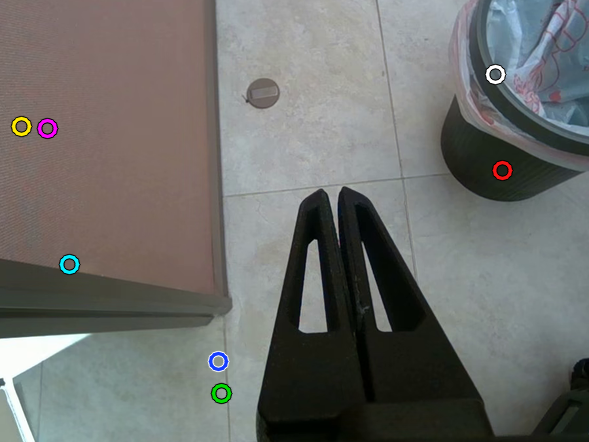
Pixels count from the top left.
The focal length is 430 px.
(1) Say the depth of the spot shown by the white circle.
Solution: 43.0 centimeters.
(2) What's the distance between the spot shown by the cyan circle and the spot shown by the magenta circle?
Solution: 9.1 centimeters.
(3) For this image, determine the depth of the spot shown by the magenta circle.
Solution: 28.0 centimeters.
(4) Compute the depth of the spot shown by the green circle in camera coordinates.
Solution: 66.5 centimeters.
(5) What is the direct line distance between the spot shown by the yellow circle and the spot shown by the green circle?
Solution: 52.5 centimeters.
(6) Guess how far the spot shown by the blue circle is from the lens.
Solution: 67.5 centimeters.
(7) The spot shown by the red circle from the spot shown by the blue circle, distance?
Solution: 50.3 centimeters.
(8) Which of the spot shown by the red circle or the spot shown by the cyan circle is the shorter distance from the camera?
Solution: The spot shown by the cyan circle.
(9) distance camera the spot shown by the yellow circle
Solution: 25.5 centimeters.
